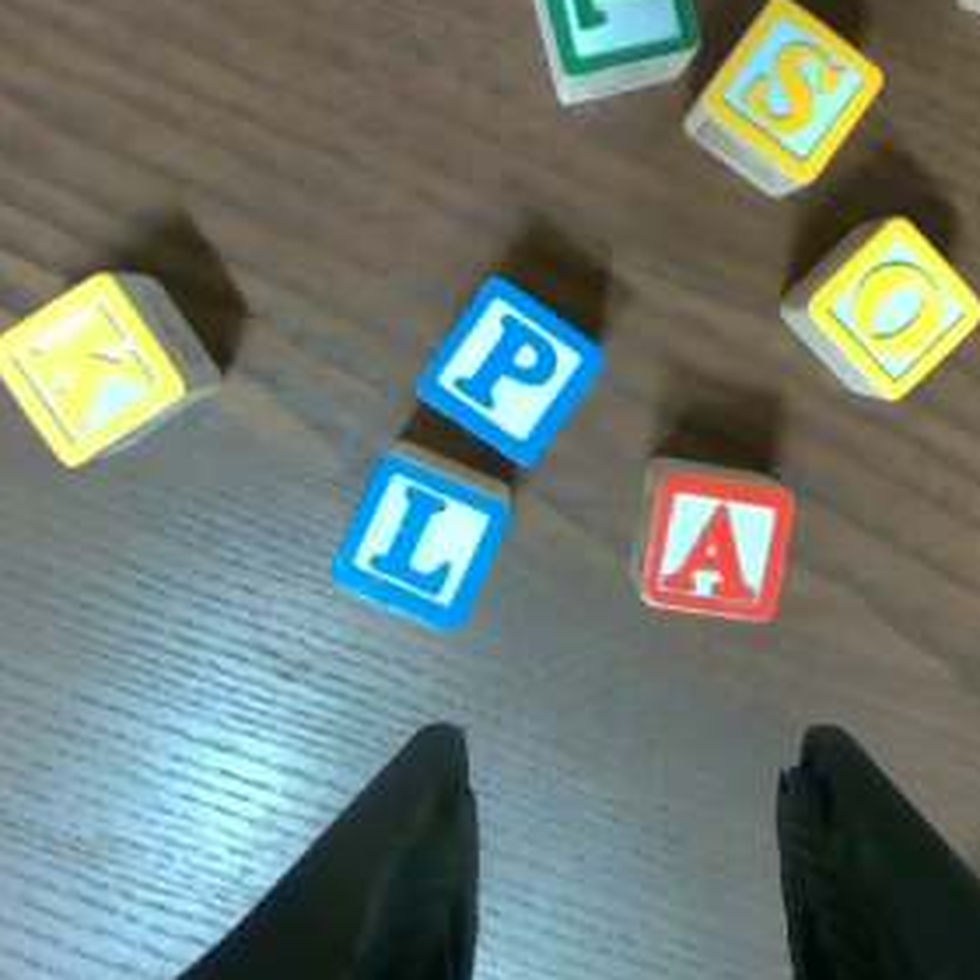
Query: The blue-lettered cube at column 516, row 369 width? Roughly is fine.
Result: 30 millimeters.
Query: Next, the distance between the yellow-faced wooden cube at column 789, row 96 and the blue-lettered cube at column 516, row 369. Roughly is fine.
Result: 82 millimeters.
